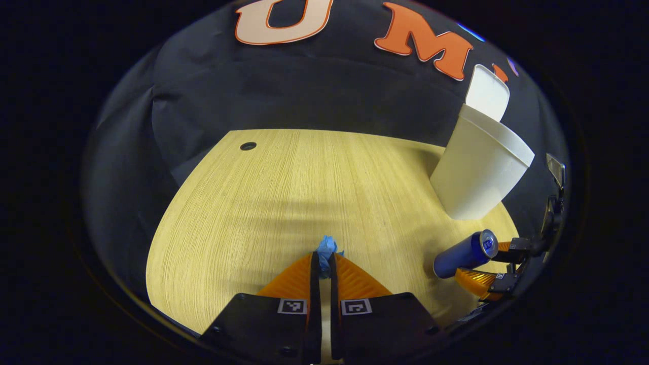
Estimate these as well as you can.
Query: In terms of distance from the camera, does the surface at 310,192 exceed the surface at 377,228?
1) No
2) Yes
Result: 2
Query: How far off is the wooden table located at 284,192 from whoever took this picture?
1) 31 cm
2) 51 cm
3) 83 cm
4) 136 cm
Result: 1
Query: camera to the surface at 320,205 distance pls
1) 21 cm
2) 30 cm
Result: 2
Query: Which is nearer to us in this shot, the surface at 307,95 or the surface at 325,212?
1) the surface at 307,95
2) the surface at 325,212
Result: 2
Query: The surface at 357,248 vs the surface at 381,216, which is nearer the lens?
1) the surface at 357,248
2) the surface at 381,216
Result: 1
